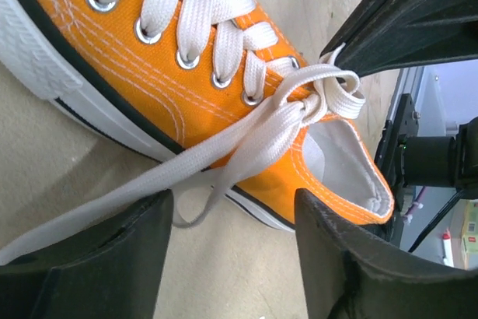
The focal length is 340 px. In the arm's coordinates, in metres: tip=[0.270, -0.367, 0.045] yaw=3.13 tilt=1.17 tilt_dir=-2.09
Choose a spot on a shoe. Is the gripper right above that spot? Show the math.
Shoe: pixel (136, 36)
Spot straight below the gripper: (184, 193)
Offset right in the picture ≈ -0.055 m
Offset up in the picture ≈ 0.054 m
Picture right, in the arm's axes = (cos(yaw), sin(yaw)) = (cos(3.13), sin(3.13)) = (-1.000, 0.012)
Picture up, in the arm's axes = (-sin(yaw), cos(yaw)) = (-0.012, -1.000)
Move = offset right × picture right + offset up × picture up = -0.055 × (-1.000, 0.012) + 0.054 × (-0.012, -1.000) = (0.054, -0.055) m
Target = tip + move = (0.270, -0.367) + (0.054, -0.055) = (0.324, -0.422) m
Distance to move = √(0.054² + (-0.055)²) = 0.077 m
Lined up (within 0.02 m)? 0.077 ≥ 0.02, so no
